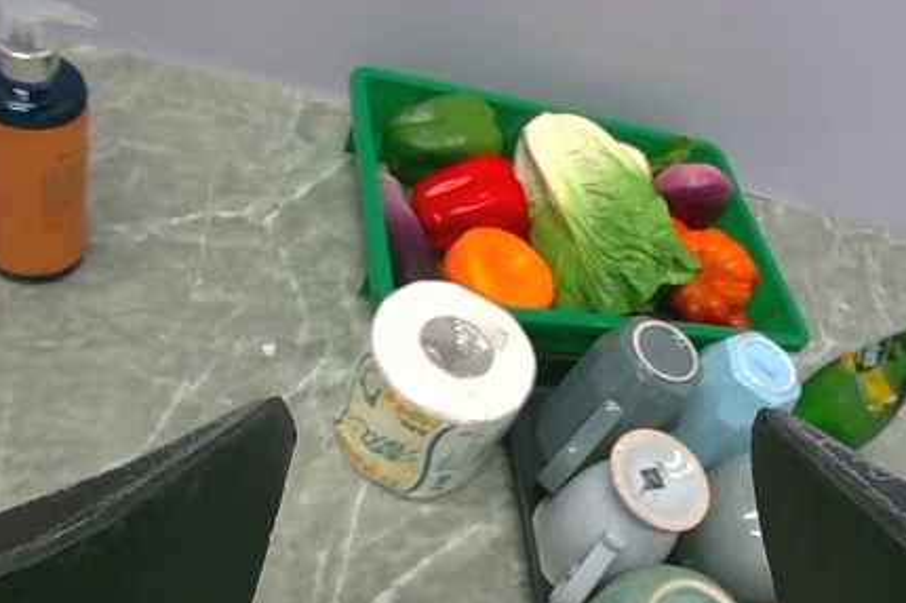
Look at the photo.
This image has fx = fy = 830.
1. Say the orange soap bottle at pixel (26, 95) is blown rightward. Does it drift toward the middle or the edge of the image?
The middle.
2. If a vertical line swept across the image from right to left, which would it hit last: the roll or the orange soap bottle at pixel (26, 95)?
The orange soap bottle.
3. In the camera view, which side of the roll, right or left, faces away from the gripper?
Left.
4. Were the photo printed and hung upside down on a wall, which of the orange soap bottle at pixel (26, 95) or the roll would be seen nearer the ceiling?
The roll.
